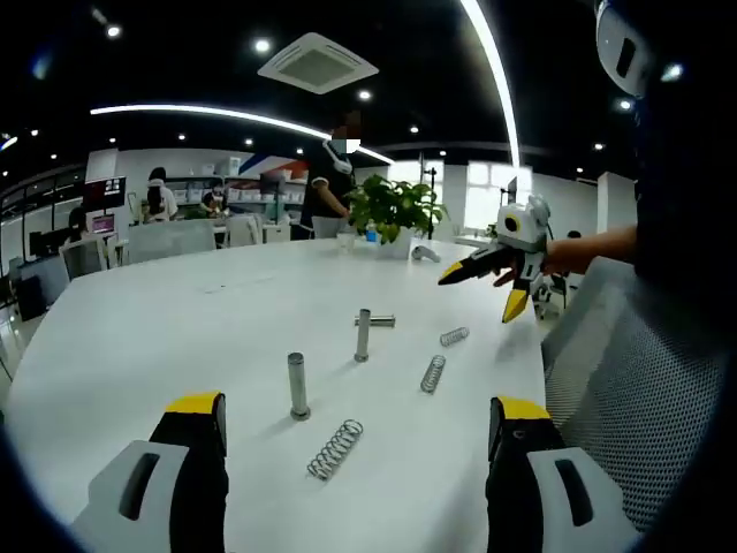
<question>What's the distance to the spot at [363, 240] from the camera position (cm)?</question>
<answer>Approx. 150.1cm.</answer>
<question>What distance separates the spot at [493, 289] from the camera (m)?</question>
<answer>Approx. 0.596m.</answer>
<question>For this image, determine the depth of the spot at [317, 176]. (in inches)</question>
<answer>Approx. 56.9in.</answer>
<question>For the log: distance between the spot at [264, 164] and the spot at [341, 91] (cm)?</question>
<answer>Approx. 247.0cm.</answer>
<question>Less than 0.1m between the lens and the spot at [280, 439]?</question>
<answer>No.</answer>
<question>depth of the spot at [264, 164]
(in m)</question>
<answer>Approx. 4.407m.</answer>
